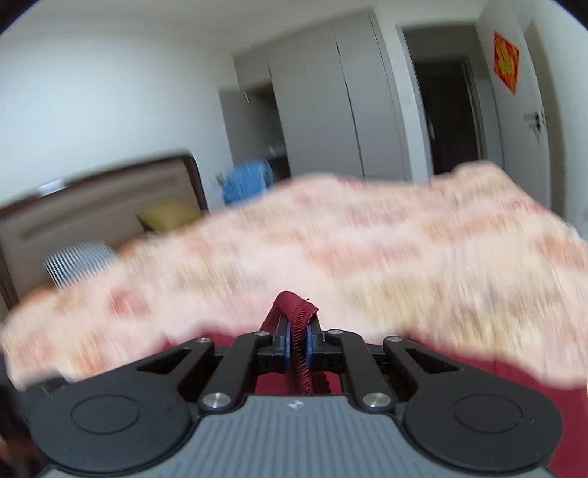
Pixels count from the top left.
> camera to point (119, 101) longer than camera to point (293, 83)?
nope
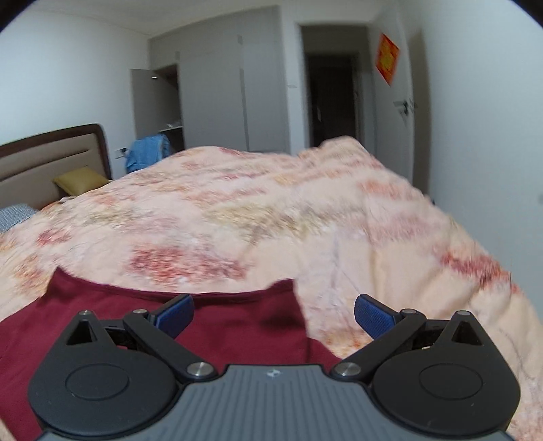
> camera to point (160, 178) longer than camera to point (264, 88)?
nope
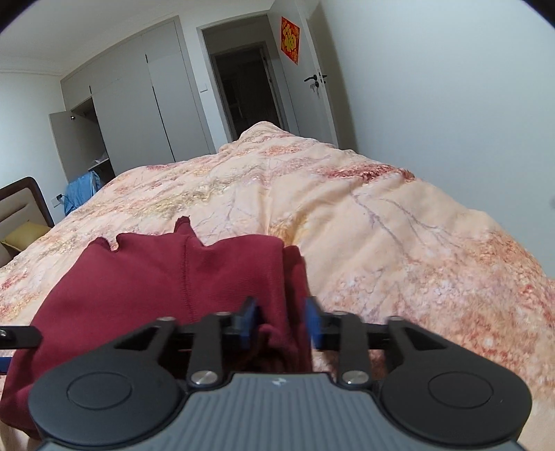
> camera to point (274, 44) longer than camera to point (96, 176)?
yep
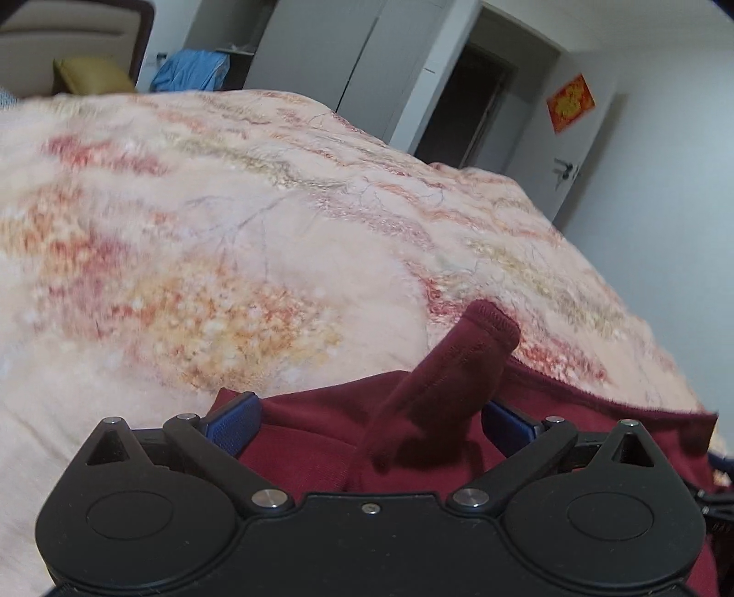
> camera to point (553, 164) longer than camera to point (151, 450)?
yep
